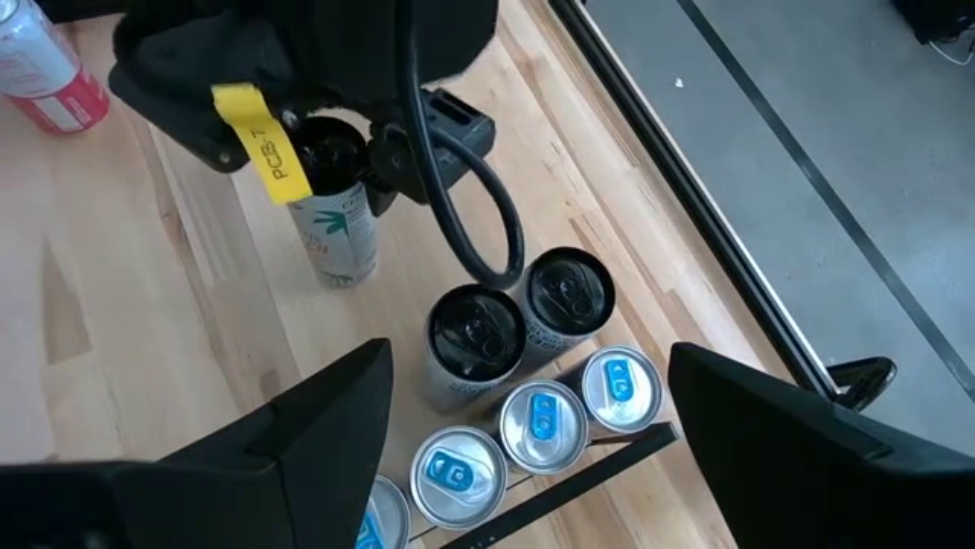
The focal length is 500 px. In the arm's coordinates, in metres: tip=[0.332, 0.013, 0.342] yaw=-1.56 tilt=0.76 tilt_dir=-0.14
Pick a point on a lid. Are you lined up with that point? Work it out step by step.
Lid: pixel (570, 281)
Going straight down, the gripper lands at: (468, 428)
Gap right in the image ~ 0.056 m
Gap up in the image ~ 0.082 m
Image right, in the arm's axes = (cos(yaw), sin(yaw)) = (cos(-1.56), sin(-1.56)) = (0.011, -1.000)
Image up, in the arm's axes = (-sin(yaw), cos(yaw)) = (1.000, 0.011)
Move = gap right * image right + gap up * image up = 0.056 * (0.011, -1.000) + 0.082 * (1.000, 0.011) = (0.083, -0.055) m
New position = tip + move = (0.332, 0.013) + (0.083, -0.055) = (0.415, -0.042) m
Length of the move = sqrt(0.083**2 + (-0.055)**2) = 0.100 m
Lined up (within 0.02 m)? 0.100 >= 0.02, so no
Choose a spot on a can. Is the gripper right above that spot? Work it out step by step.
Can: pixel (459, 473)
Going straight down, the gripper lands at: (468, 428)
Gap right in the image ~ -0.004 m
Gap up in the image ~ -0.023 m
Image right, in the arm's axes = (cos(yaw), sin(yaw)) = (cos(-1.56), sin(-1.56)) = (0.011, -1.000)
Image up, in the arm's axes = (-sin(yaw), cos(yaw)) = (1.000, 0.011)
Move = gap right * image right + gap up * image up = -0.004 * (0.011, -1.000) + (-0.023) * (1.000, 0.011) = (-0.023, 0.004) m
New position = tip + move = (0.332, 0.013) + (-0.023, 0.004) = (0.309, 0.017) m
Length of the move = sqrt((-0.023)**2 + 0.004**2) = 0.023 m
Lined up (within 0.02 m)? 0.023 >= 0.02, so no
